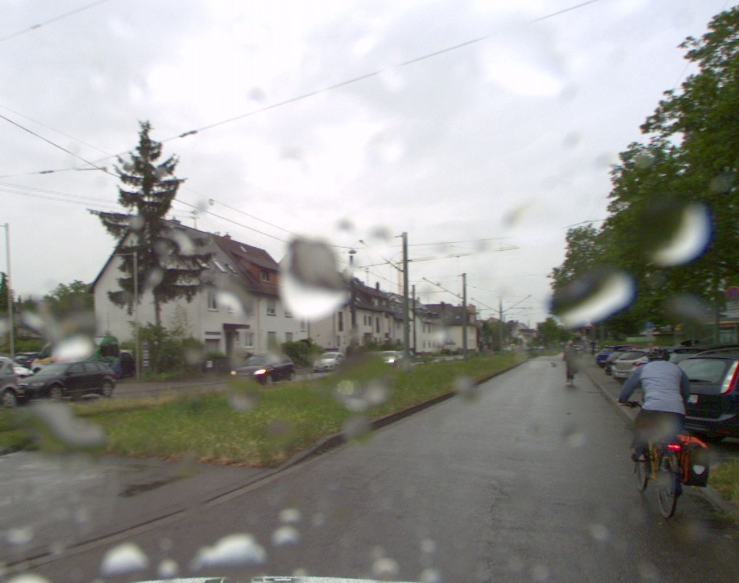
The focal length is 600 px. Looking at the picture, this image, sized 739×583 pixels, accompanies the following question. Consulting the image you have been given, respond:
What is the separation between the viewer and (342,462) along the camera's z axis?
7815 millimetres

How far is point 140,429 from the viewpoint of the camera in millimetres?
9000

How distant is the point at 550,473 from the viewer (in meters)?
7.96

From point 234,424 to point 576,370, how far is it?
809 inches

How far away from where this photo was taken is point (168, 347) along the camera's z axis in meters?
32.4

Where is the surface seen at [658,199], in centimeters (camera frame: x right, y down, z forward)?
(1246, -391, 3097)

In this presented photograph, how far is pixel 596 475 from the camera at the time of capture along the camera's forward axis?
8019 millimetres

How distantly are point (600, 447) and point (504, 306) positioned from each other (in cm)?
6206

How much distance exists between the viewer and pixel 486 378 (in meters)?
28.6

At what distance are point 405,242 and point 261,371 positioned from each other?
9525 millimetres

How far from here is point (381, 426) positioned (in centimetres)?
1159

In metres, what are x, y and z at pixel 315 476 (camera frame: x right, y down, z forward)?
(-0.66, 2.13, 6.87)

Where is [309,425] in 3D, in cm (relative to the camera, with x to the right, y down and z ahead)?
(-102, 215, 964)

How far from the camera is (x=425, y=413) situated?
14011 millimetres

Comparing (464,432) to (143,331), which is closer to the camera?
(464,432)

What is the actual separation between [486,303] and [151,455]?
2594 inches

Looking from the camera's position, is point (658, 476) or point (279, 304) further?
point (279, 304)

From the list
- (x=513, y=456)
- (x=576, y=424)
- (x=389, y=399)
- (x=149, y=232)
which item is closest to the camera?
(x=513, y=456)

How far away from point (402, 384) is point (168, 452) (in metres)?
12.7

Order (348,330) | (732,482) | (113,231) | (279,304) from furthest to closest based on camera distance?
(348,330) > (279,304) > (113,231) > (732,482)

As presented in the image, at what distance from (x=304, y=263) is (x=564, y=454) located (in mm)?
64832

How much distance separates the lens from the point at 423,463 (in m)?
8.09
